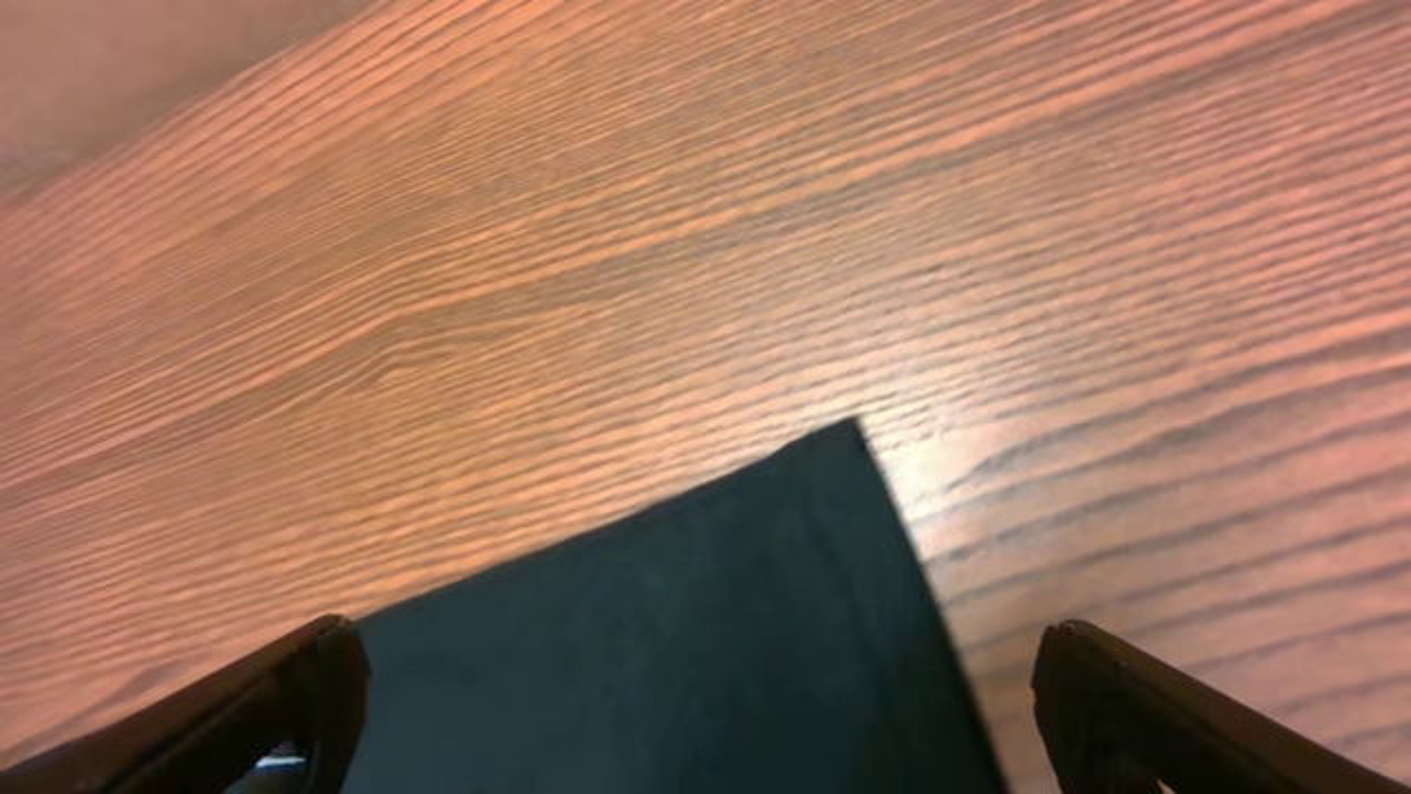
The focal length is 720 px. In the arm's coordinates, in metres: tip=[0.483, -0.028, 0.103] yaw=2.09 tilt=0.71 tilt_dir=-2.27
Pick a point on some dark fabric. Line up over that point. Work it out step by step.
Dark fabric: pixel (702, 651)
Where the gripper would land: (814, 608)
Offset right in the picture ≈ -0.033 m
Offset up in the picture ≈ -0.013 m
Picture right, in the arm's axes = (cos(yaw), sin(yaw)) = (cos(2.09), sin(2.09)) = (-0.496, 0.868)
Picture up, in the arm's axes = (-sin(yaw), cos(yaw)) = (-0.868, -0.496)
Move = offset right × picture right + offset up × picture up = -0.033 × (-0.496, 0.868) + (-0.013) × (-0.868, -0.496) = (0.028, -0.022) m
Target = tip + move = (0.483, -0.028) + (0.028, -0.022) = (0.511, -0.050) m
Length of the move = √(0.028² + (-0.022)²) = 0.036 m
Lined up before the move (within 0.02 m)? 0.036 ≥ 0.02, so no
